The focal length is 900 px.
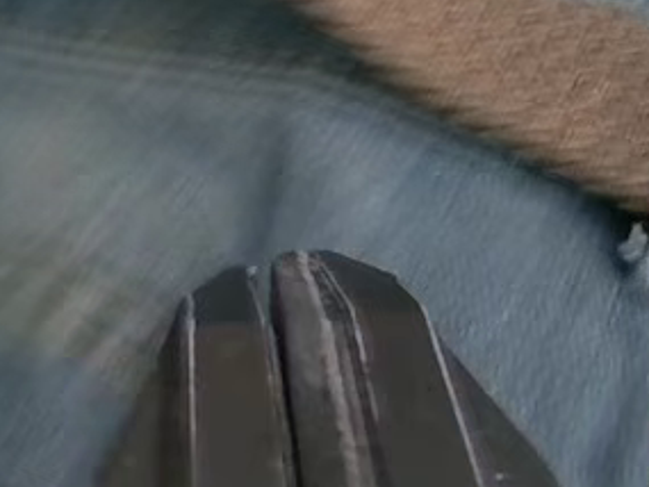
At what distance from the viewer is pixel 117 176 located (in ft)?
0.361

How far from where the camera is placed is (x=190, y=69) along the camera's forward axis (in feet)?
0.386

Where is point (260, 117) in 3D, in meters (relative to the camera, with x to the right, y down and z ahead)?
(-0.008, -0.016, 0.113)

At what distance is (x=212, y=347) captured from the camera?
70 millimetres

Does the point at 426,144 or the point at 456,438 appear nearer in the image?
the point at 456,438

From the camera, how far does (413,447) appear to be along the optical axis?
65 mm

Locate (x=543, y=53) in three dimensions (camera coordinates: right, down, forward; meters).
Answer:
(0.026, -0.023, 0.113)

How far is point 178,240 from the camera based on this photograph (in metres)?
0.106

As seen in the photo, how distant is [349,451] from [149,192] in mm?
55

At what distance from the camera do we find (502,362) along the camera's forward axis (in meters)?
0.100

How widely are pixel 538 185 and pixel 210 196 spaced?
0.130 ft

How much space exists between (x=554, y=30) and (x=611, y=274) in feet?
0.100

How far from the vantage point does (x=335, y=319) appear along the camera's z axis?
7.5 cm

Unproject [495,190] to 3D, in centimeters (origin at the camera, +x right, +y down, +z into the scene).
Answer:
(2.0, -0.6, 11.1)

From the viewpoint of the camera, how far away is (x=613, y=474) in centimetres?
9.7

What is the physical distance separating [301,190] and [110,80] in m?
0.031

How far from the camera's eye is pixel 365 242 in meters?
0.105

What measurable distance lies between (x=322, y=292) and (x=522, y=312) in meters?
0.033
